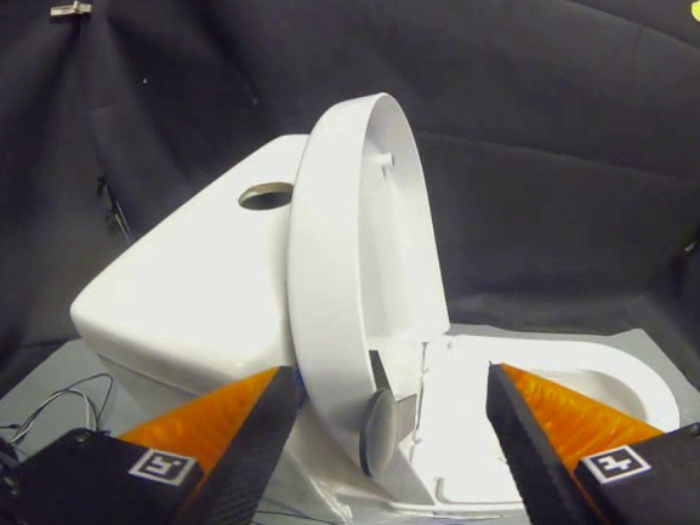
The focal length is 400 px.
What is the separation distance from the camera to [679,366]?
84.3 centimetres

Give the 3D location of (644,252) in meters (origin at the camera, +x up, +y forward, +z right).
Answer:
(0.002, 0.903, 0.825)

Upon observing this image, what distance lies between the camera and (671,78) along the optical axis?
576mm

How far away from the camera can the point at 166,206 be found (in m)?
1.077

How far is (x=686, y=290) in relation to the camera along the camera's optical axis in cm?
91.1

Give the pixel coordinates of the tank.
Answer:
(193, 292)

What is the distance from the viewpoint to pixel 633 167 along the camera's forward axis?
2.447ft

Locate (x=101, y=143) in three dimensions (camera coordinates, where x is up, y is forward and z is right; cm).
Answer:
(35.7, 94.2, -73.6)

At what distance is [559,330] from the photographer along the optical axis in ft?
3.445

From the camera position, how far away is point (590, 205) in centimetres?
83.3

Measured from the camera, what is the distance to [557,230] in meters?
0.896

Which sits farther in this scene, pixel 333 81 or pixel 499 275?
pixel 499 275

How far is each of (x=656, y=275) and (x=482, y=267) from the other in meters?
0.588

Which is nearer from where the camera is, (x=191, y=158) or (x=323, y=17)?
(x=323, y=17)

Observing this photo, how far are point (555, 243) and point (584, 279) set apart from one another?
0.192m

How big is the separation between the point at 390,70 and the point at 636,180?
0.663 metres

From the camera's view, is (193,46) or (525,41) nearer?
(525,41)

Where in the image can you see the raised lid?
(351, 267)

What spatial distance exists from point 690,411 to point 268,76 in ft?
4.659
